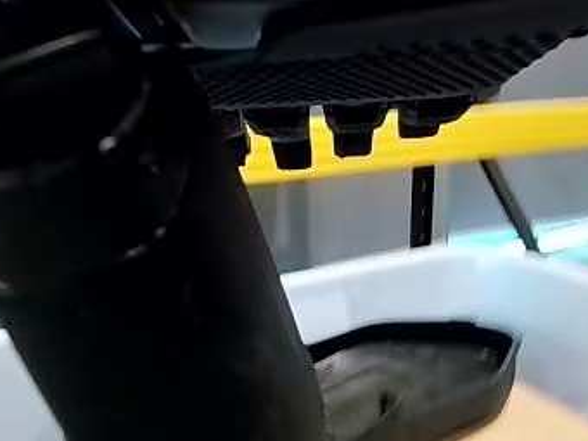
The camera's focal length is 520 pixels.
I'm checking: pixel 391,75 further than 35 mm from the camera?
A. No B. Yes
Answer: B. Yes
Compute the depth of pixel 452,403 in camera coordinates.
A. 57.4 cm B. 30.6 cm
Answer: B. 30.6 cm
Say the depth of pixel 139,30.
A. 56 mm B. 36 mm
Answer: A. 56 mm
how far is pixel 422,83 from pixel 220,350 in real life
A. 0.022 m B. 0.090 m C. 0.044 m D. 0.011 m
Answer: C. 0.044 m
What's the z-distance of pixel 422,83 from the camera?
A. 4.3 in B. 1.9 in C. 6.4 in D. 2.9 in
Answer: D. 2.9 in
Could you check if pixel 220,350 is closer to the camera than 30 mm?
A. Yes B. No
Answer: B. No
